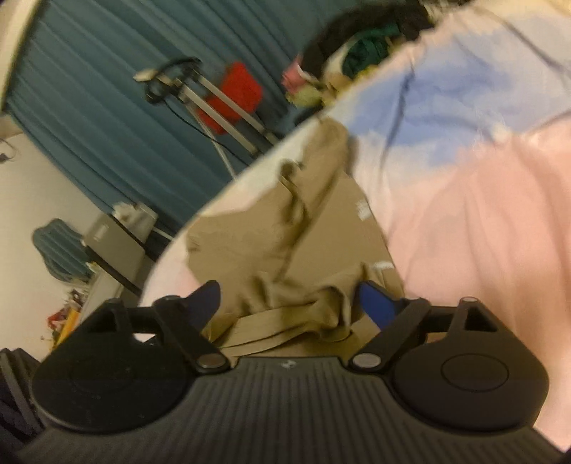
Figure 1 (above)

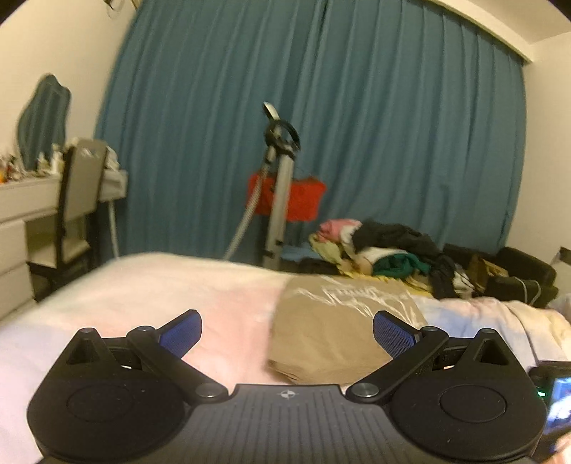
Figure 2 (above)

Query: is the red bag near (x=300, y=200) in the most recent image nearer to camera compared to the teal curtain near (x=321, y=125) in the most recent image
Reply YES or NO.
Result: YES.
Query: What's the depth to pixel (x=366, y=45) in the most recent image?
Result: Approx. 120.3 centimeters.
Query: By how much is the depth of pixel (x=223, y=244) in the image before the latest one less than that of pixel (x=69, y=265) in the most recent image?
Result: 61.0 centimeters.
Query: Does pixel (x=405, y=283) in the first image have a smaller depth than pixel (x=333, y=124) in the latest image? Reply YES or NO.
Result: YES.
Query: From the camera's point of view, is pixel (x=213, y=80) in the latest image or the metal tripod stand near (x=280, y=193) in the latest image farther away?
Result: Pixel (x=213, y=80) in the latest image.
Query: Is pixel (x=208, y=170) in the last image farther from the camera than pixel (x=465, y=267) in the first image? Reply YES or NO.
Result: YES.
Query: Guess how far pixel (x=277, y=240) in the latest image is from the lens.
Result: Approx. 112.8 centimeters.
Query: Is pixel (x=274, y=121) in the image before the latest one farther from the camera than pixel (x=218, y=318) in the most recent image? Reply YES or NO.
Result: YES.
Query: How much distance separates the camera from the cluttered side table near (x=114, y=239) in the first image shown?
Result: Approx. 119.2 centimeters.
